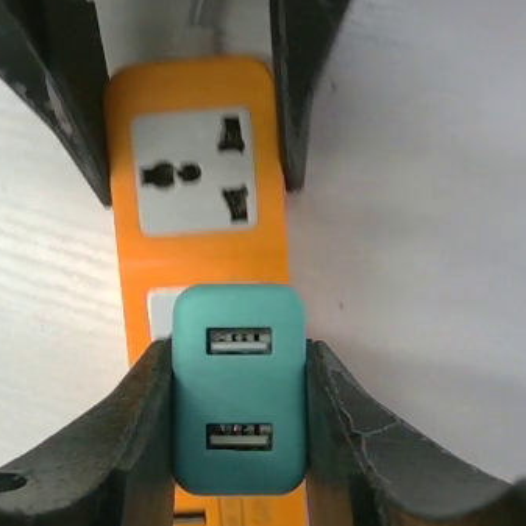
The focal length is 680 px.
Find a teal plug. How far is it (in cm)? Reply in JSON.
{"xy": [241, 392], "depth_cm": 12.6}
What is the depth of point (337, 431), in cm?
9.4
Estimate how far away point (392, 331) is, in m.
0.22
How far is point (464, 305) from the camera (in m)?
0.22
